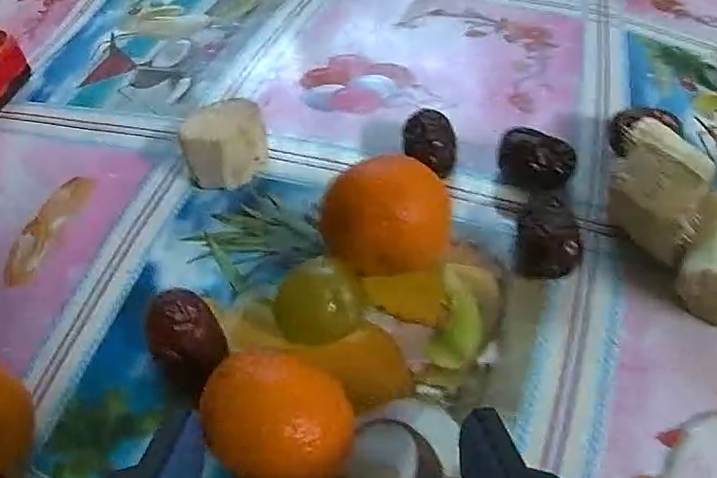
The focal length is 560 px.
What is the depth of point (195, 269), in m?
0.166
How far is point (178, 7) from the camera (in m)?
0.263
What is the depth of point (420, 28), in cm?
22.3
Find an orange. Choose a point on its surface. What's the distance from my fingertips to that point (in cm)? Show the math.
Where the fingertips would meet: pixel (333, 435), depth: about 12.9 cm
Orange: pixel (277, 419), depth: about 10.9 cm
Ahead = object depth - fingertip depth = 10.9 - 12.9 = -2.0 cm
Right of the fingertips: about -1.1 cm
Down from the fingertips: about -0.9 cm
Distance = sqrt(ahead^2 + right^2 + down^2) = sqrt((-2.0)^2 + (-1.1)^2 + (-0.9)^2) = 2.5 cm
